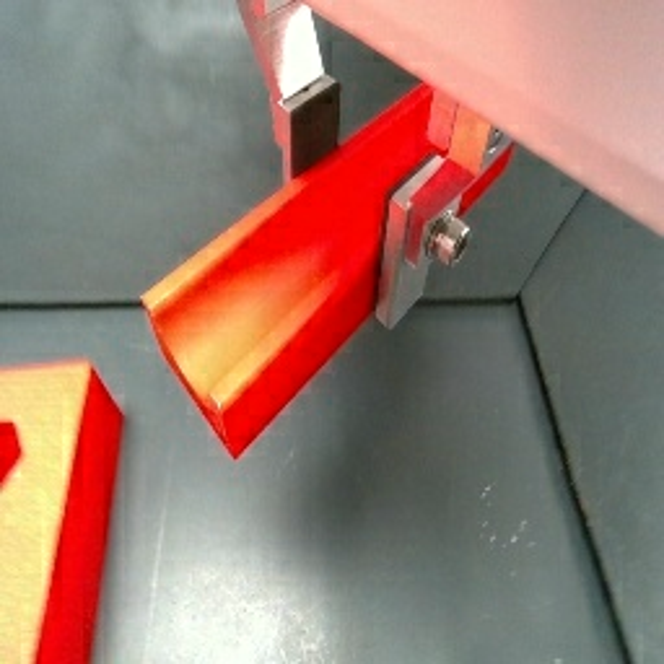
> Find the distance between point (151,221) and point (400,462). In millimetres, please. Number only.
214
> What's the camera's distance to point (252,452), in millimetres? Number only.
259
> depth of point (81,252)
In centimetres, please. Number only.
29.5
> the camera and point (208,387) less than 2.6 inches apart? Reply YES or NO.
NO.
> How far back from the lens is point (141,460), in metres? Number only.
0.255
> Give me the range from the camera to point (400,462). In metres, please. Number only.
0.258
